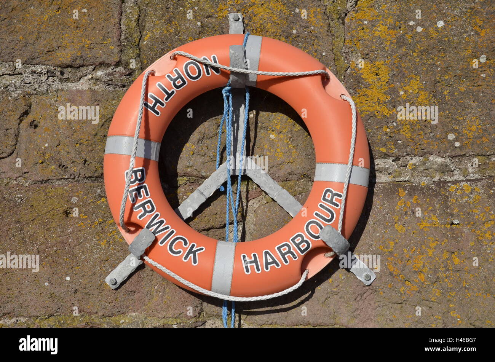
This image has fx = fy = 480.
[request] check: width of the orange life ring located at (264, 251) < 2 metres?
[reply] yes
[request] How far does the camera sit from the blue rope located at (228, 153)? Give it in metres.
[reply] The distance from the camera to the blue rope located at (228, 153) is 1.4 metres.
